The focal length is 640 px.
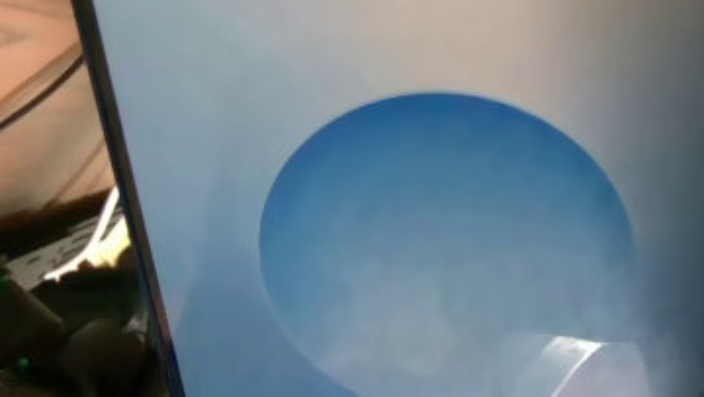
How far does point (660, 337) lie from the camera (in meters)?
0.072

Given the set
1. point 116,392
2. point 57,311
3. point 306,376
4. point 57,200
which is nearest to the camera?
point 306,376

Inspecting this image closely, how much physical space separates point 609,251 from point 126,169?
0.183 feet

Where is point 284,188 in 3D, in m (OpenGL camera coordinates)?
(-0.007, 0.001, -0.074)

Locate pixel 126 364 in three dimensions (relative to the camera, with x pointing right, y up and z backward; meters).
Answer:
(-0.165, -0.124, -0.499)

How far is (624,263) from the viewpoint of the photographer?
0.228 feet

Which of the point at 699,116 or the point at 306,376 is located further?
the point at 306,376

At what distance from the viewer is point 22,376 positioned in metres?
0.488

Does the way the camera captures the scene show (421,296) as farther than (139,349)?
No

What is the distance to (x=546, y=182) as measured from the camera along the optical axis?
6.8 centimetres

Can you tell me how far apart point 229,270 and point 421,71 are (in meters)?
0.033

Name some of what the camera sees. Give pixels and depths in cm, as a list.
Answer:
- phone (468, 257): 7.3 cm

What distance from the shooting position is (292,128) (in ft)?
0.234

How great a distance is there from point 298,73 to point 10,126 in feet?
1.448

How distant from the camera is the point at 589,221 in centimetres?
6.9

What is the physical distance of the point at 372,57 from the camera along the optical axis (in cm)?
6.7

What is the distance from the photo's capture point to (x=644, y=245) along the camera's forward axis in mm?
68
